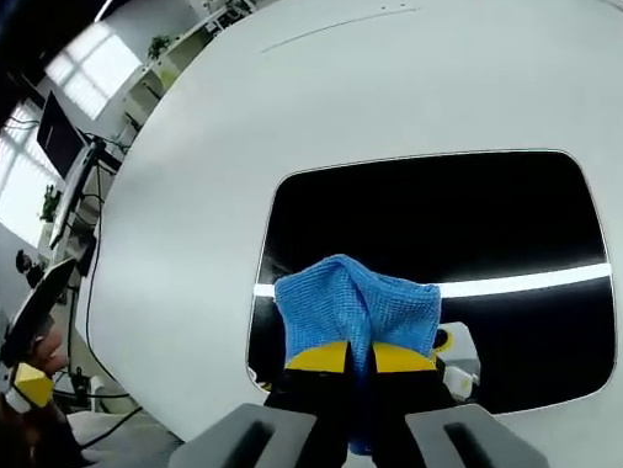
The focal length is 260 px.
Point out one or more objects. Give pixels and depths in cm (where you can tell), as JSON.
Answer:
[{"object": "cloth", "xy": [356, 304], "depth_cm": 10.6}, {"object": "white table", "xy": [454, 64], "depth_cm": 18.9}, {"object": "mirror", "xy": [430, 211]}]

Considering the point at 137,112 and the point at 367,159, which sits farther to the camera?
the point at 137,112

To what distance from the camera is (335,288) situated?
0.380 feet

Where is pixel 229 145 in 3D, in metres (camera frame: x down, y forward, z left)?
(-0.103, 0.285, 0.099)

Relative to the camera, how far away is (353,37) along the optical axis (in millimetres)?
291

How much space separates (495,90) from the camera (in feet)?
0.515

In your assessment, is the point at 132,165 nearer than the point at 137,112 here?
Yes

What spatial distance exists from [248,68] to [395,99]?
32.7 centimetres

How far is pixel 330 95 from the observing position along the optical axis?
242 mm

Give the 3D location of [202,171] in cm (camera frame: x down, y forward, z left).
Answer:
(-7.4, 28.9, 13.4)

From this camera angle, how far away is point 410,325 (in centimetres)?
9.9

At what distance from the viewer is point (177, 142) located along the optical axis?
1.248 feet

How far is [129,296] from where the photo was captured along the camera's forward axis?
10.77 inches

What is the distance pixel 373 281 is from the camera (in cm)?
10.2

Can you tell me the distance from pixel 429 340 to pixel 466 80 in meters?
0.222

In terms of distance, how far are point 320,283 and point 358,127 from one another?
145mm

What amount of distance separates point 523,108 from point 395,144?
119mm

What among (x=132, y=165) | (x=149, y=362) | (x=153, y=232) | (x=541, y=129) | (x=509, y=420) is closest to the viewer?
(x=509, y=420)
